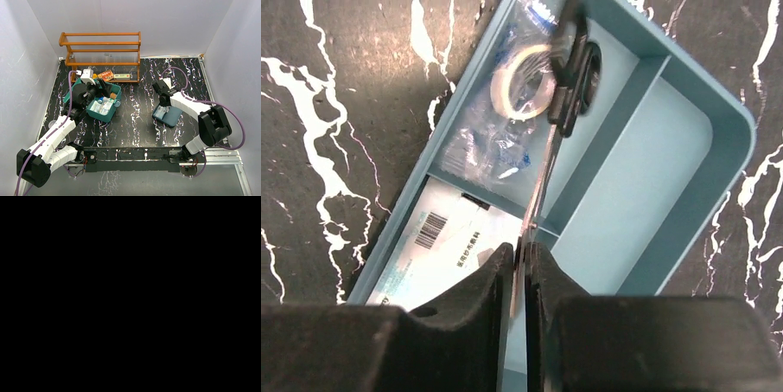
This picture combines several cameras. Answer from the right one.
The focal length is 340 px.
In this image, the scissors at (565, 90) sits on the gripper's right.
Along where the gripper points, the separation between its tips and the scissors at (565, 90) is 5.9 cm.
Distance from the claw tips to the insert tray at (667, 112) is estimated at 12.1 cm.
